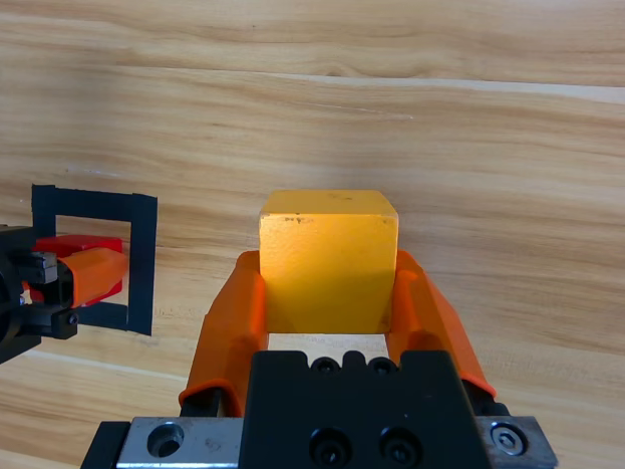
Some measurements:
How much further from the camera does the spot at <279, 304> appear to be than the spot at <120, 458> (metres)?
0.056
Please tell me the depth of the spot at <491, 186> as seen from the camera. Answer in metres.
0.242
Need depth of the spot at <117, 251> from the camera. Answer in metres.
0.272
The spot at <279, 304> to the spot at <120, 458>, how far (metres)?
0.064
